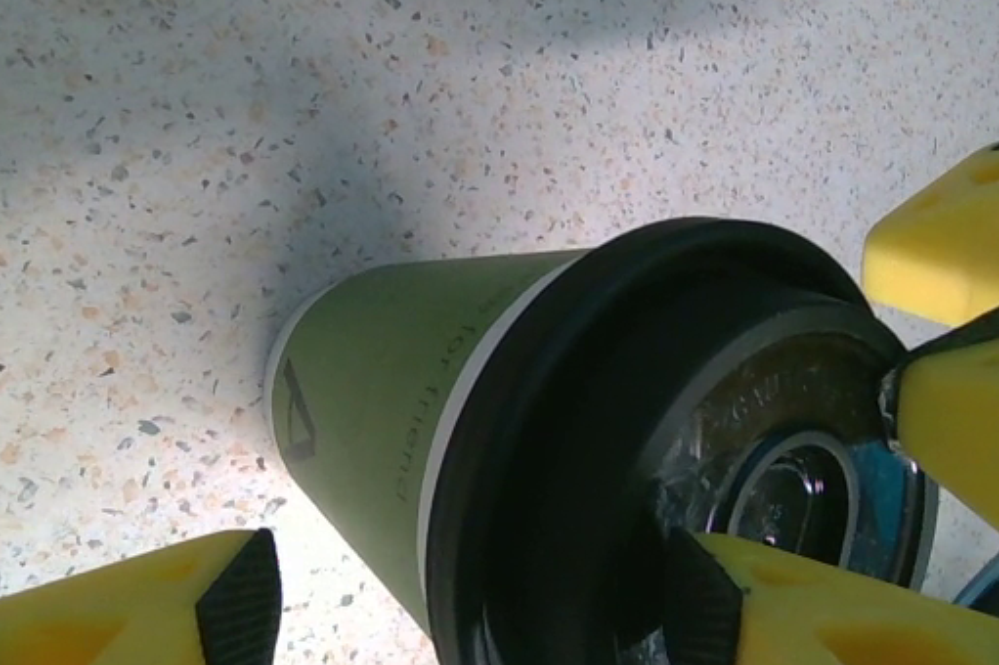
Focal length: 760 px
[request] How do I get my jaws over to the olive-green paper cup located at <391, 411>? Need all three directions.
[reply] left: 0.012 m, then up: 0.005 m, then forward: 0.026 m
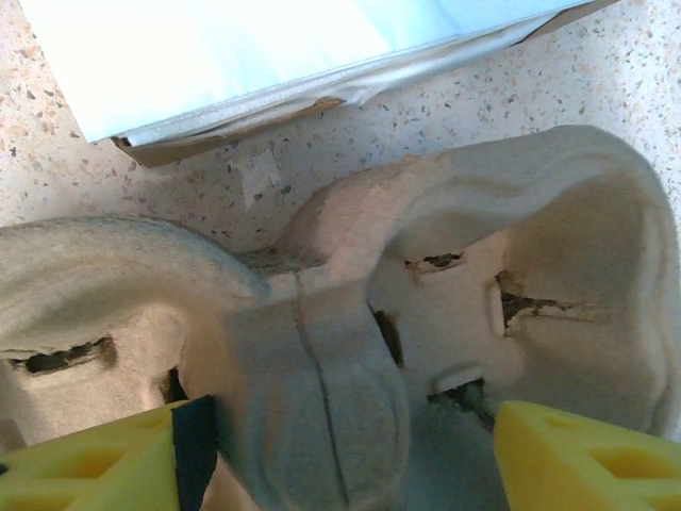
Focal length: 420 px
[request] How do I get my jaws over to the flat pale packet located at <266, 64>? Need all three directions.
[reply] left: 0.020 m, then up: 0.070 m, then forward: 0.044 m
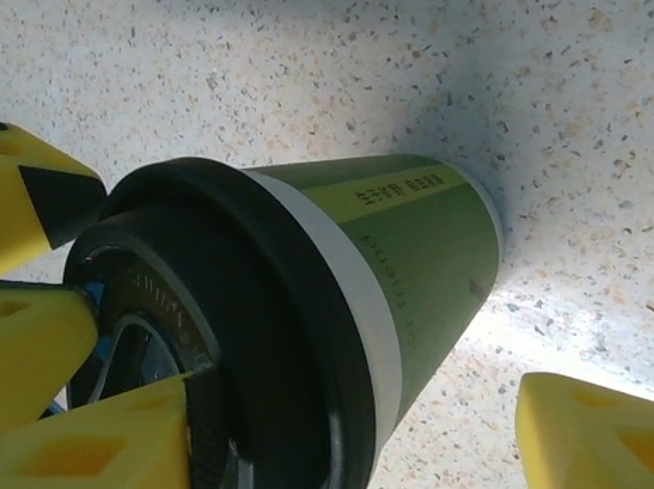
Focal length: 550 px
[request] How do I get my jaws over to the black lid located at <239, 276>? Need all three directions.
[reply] left: 0.023 m, then up: 0.017 m, then forward: 0.012 m
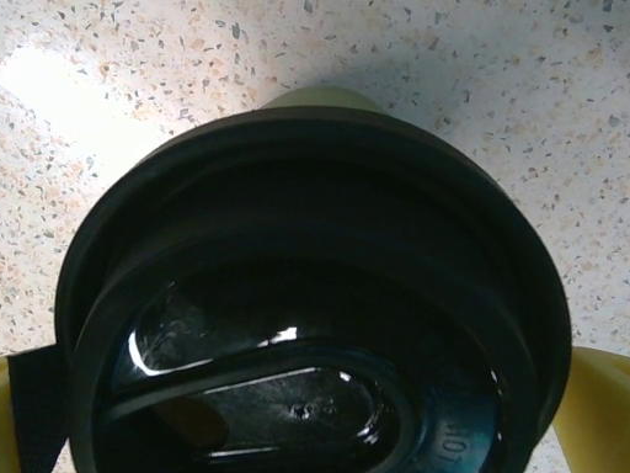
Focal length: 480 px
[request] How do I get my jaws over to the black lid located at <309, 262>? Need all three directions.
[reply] right: 0.000 m, then up: 0.035 m, then back: 0.014 m
